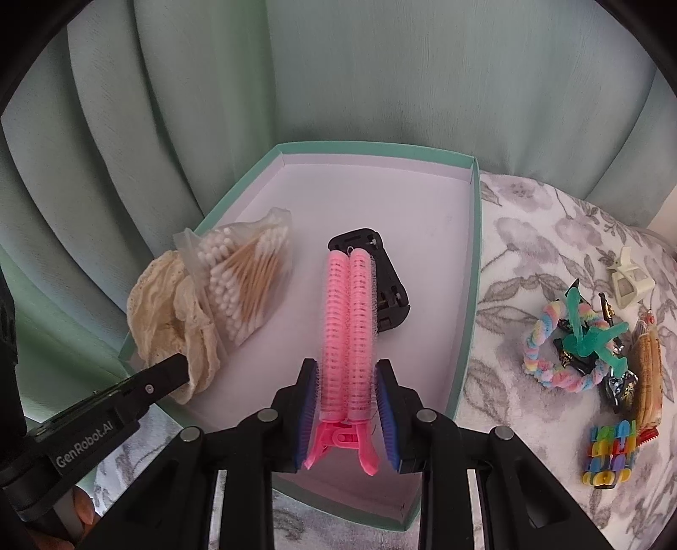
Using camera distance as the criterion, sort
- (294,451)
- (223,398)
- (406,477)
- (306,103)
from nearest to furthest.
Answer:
(294,451) → (406,477) → (223,398) → (306,103)

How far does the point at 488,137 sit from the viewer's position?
0.202m

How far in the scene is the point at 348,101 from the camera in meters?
0.219

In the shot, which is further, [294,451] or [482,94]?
[482,94]

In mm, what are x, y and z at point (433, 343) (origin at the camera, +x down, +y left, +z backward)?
(28, -55, -151)

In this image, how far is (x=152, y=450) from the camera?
134mm

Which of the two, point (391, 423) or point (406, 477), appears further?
point (406, 477)

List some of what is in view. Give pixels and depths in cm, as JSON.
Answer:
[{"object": "black toy car", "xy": [389, 292], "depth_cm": 14.7}, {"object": "swab bag", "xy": [246, 279], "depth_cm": 14.6}, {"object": "pink hair-roller clip", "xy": [349, 330], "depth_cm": 11.9}, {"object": "box", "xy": [476, 237], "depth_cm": 16.1}, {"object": "floral grey-and-white blanket", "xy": [529, 254], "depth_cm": 17.5}]

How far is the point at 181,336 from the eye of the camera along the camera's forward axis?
0.145m

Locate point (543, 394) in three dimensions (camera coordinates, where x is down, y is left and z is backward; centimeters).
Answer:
(6.0, -12.6, -12.0)

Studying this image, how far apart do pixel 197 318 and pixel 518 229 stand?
257 mm

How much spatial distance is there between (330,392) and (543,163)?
304 mm

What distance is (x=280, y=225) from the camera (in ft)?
0.549

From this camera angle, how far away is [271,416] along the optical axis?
0.078 meters

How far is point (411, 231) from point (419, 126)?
13.1 centimetres

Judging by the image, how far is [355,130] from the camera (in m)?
0.250

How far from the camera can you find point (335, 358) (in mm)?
113

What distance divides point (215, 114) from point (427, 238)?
0.230 metres
